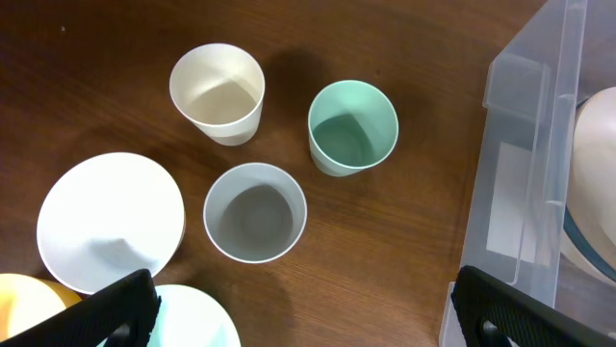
- Where should a robot be, left or right of the mint bowl at x=197, y=318, to push it away from the side edge of the picture it's nearest?
- left
- Reading across the image the way English is read, which one comes later, the green cup at x=353, y=127 or the cream cup at x=218, y=92?
- the green cup
- Would pushing the cream cup at x=218, y=92 toward the gripper mean moving it rightward in the camera's view?
- yes
- Ranked by vertical place in the image, with rank 1 nearest the top edge, which of the green cup at x=353, y=127 or the grey cup at x=255, y=212 has the higher-numbered rank?
- the grey cup
- Would a small move of the gripper to the camera's right take it farther from the grey cup at x=255, y=212?
- yes
